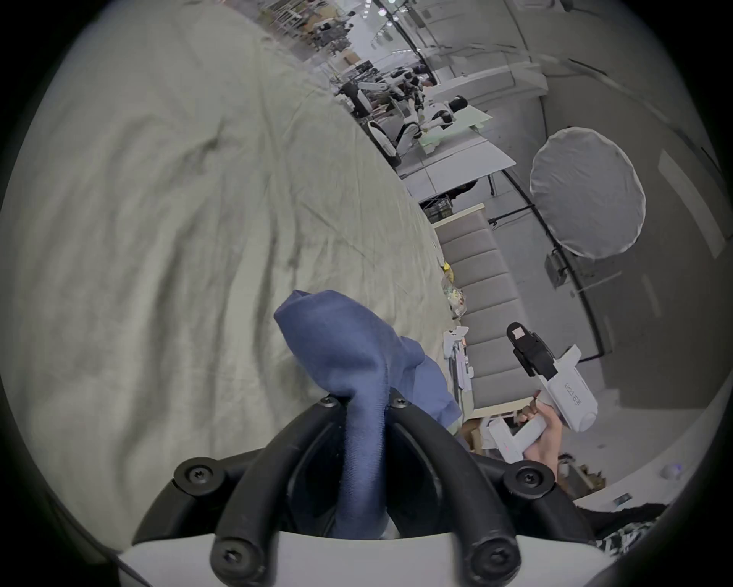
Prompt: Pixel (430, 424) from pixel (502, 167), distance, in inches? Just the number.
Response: 128.4

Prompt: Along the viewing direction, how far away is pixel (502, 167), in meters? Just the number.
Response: 2.192

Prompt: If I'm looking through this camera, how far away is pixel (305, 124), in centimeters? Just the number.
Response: 35.0

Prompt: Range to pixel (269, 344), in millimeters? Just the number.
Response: 174

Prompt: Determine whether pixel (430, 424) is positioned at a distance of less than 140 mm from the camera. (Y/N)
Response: Y

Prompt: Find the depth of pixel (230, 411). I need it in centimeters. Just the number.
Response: 12.4

